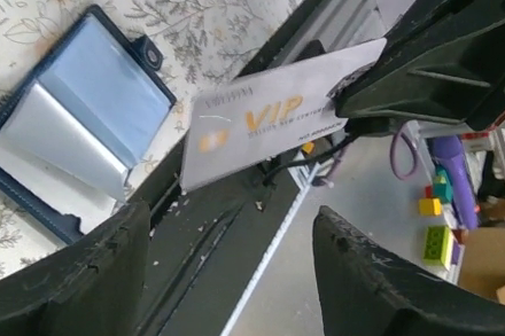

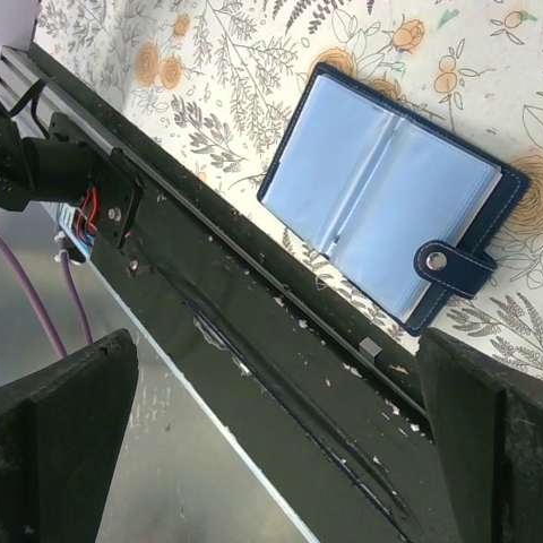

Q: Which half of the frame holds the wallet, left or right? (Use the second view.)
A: right
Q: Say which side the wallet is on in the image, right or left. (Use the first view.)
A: left
